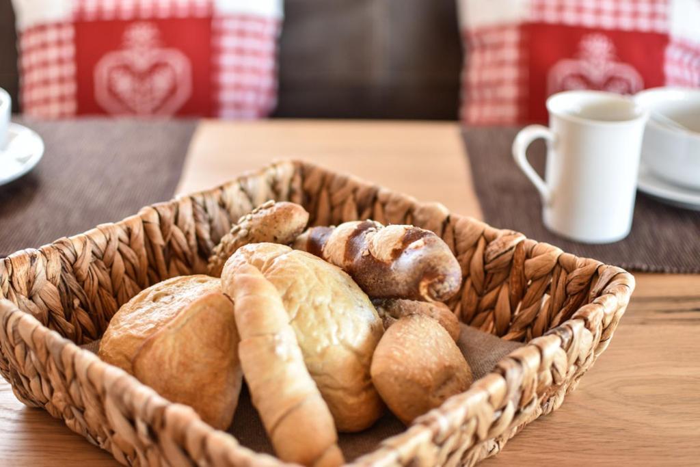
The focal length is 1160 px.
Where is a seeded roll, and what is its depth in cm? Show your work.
Pixel: (388, 258)
Edge pixels: (299, 236), (461, 279)
Apparent size = √((461 − 299)² + (279 − 236)²) = 168 px
True size ≈ 9.2 cm
Depth = focal length × true size / apparent size = 1160 × 9.2 / 168 = 63.5 cm
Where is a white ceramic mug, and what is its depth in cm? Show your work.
Pixel: (586, 165)
Edge pixels: (585, 241), (589, 91)
Apparent size = √((589 − 585)² + (241 − 91)²) = 150 px
True size ≈ 11.0 cm
Depth = focal length × true size / apparent size = 1160 × 11.0 / 150 = 85.1 cm
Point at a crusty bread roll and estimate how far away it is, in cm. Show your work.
Pixel: (325, 327)
Edge pixels: (276, 244), (376, 418)
Apparent size = √((376 − 276)² + (418 − 244)²) = 201 px
True size ≈ 10.6 cm
Depth = focal length × true size / apparent size = 1160 × 10.6 / 201 = 61.2 cm
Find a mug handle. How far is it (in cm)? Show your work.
Pixel: (522, 156)
Edge pixels: (527, 126), (545, 204)
Apparent size = √((545 − 527)² + (204 − 126)²) = 80 px
True size ≈ 6.1 cm
Depth = focal length × true size / apparent size = 1160 × 6.1 / 80 = 88.5 cm
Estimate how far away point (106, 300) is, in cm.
70.6
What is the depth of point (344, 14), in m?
1.32
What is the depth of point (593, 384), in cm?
68.5
